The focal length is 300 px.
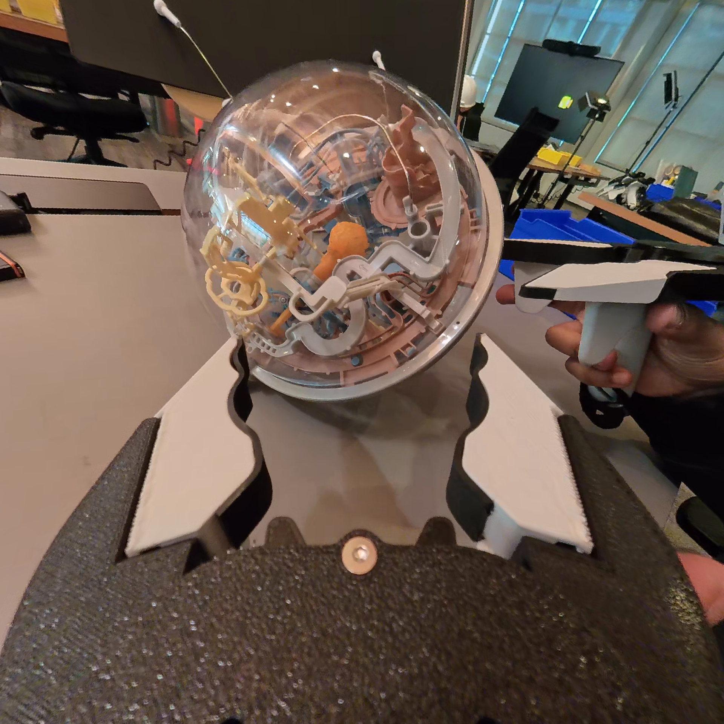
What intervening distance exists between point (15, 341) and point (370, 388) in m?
0.26

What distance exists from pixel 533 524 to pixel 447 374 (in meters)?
0.26

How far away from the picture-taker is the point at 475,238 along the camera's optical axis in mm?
146

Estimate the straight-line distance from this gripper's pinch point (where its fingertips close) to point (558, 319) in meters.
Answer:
0.45

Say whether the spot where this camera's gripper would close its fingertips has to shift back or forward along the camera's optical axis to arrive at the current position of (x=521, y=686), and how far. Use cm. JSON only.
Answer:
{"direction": "back", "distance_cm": 11.4}

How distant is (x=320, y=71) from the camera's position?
5.48 inches

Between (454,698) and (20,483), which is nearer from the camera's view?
(454,698)

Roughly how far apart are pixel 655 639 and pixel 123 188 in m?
0.61

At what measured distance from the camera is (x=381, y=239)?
0.14 metres

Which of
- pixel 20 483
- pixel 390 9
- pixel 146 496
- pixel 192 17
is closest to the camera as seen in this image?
pixel 146 496

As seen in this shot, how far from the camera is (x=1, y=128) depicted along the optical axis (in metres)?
2.15

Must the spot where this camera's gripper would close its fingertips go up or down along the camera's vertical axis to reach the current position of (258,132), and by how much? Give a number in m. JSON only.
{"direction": "up", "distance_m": 0.088}

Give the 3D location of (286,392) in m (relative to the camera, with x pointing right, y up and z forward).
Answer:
(-0.042, -0.017, 0.168)

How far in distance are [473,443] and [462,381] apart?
0.24m

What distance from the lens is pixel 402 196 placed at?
13.7 cm

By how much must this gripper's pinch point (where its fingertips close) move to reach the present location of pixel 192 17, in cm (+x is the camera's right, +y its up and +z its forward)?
(-16.3, 31.9, 14.1)

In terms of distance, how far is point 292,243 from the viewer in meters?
0.13

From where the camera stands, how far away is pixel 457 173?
14.0 cm

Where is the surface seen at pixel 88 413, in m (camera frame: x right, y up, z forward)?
(-0.174, -0.033, 0.193)

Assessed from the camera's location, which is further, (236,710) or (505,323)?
(505,323)

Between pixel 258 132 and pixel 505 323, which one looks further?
pixel 505 323

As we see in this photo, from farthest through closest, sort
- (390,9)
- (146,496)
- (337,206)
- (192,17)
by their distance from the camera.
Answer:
1. (390,9)
2. (192,17)
3. (337,206)
4. (146,496)

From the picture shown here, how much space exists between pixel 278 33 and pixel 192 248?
34.0 cm

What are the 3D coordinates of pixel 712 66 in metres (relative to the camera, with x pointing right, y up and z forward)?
(5.069, 4.278, 4.393)

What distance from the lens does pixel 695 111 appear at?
4658mm

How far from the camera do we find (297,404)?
238 millimetres

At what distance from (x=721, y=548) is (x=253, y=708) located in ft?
1.67
